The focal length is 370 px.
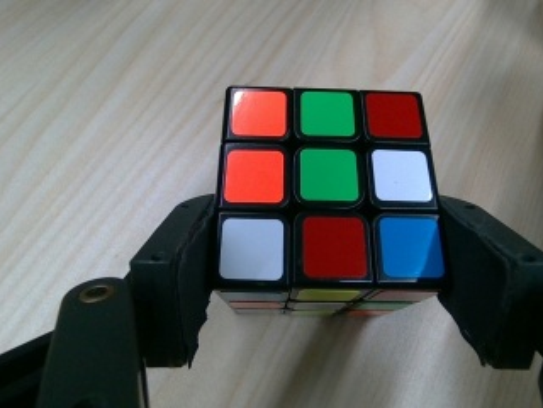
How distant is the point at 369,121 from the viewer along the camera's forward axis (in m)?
0.097

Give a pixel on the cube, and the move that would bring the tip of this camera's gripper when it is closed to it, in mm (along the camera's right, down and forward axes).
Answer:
(328, 191), offset (-2, -11, -23)

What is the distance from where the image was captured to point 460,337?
0.131 metres

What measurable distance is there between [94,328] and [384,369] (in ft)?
0.339

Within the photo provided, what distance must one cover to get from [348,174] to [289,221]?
1.9 centimetres

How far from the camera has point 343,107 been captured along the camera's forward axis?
98mm

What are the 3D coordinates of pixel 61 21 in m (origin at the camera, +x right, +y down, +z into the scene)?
(-0.106, -0.093, 0.192)

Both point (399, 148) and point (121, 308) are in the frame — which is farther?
point (399, 148)

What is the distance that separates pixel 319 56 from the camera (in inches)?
7.17

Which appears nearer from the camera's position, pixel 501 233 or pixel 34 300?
pixel 501 233

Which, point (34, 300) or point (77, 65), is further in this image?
point (77, 65)

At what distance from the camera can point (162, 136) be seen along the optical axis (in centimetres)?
16.5

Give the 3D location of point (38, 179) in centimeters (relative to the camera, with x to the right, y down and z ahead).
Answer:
(-9.7, -1.0, 15.8)

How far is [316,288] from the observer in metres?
0.081

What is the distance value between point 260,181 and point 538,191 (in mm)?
134

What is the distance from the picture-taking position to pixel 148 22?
0.627 feet

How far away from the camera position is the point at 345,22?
0.625ft

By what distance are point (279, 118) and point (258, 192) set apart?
0.87 inches
